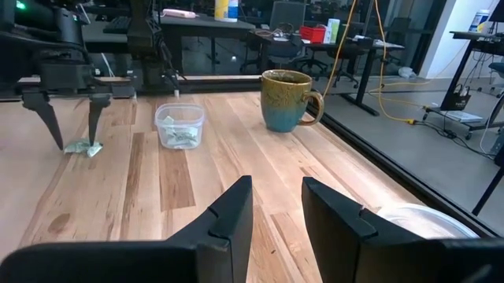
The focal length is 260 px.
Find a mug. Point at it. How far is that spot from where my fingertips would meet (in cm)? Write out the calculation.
Where the fingertips would meet: pixel (280, 186), depth: about 10.9 cm
Mug: pixel (287, 93), depth: about 48.0 cm
Ahead = object depth - fingertip depth = 48.0 - 10.9 = 37.1 cm
Right of the fingertips: about 4.9 cm
Down from the fingertips: about -11.0 cm
Total distance = sqrt(ahead^2 + right^2 + down^2) = sqrt(37.1^2 + 4.9^2 + (-11.0)^2) = 39.0 cm
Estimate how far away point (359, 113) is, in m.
3.018
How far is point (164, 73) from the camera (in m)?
0.685
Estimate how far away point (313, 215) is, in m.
0.089
